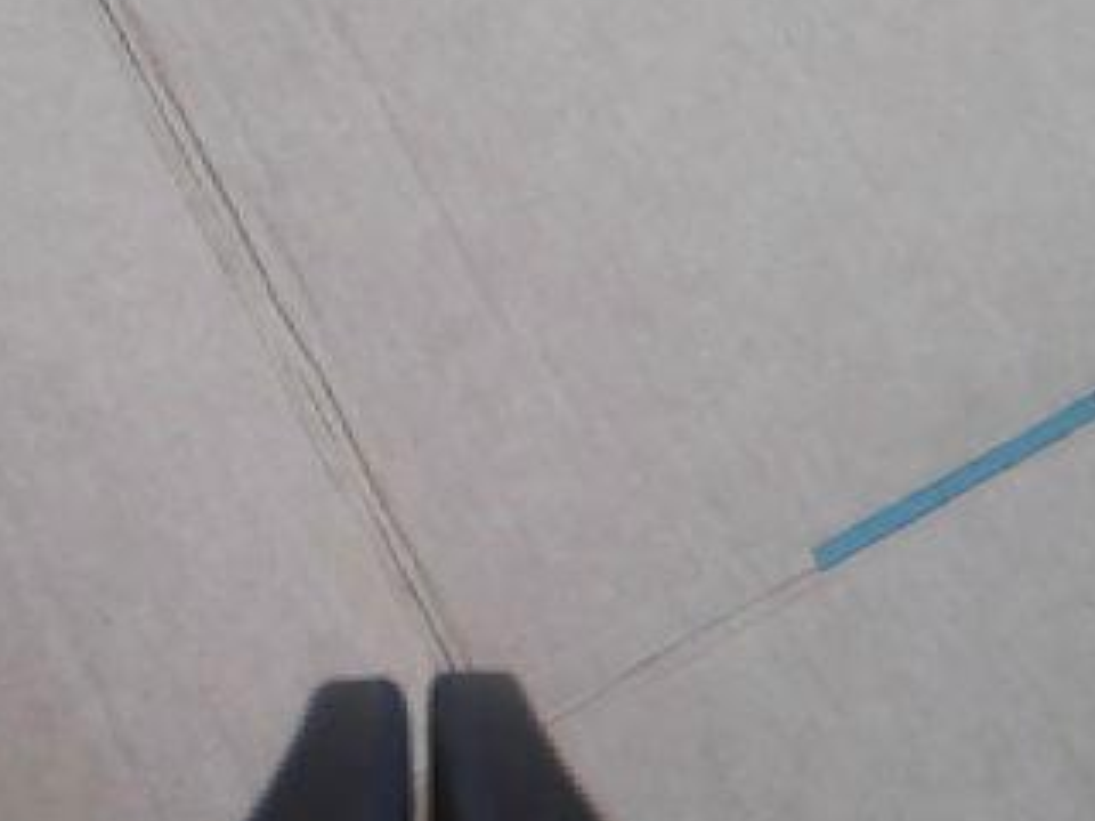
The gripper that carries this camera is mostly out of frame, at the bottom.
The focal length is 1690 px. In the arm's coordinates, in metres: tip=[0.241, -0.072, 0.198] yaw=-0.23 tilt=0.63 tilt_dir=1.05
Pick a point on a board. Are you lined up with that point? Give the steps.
Board: at (521, 131)
Going straight down, the gripper lands at: (239, 787)
Offset right in the picture ≈ 0.046 m
Offset up in the picture ≈ 0.102 m
Picture right, in the arm's axes = (cos(yaw), sin(yaw)) = (cos(-0.23), sin(-0.23)) = (0.974, -0.228)
Picture up, in the arm's axes = (-sin(yaw), cos(yaw)) = (0.228, 0.974)
Move = offset right × picture right + offset up × picture up = 0.046 × (0.974, -0.228) + 0.102 × (0.228, 0.974) = (0.068, 0.089) m
Target = tip + move = (0.241, -0.072) + (0.068, 0.089) = (0.309, 0.017) m
Distance to move = √(0.068² + 0.089²) = 0.112 m
Lined up (within 0.02 m)? 0.112 ≥ 0.02, so no
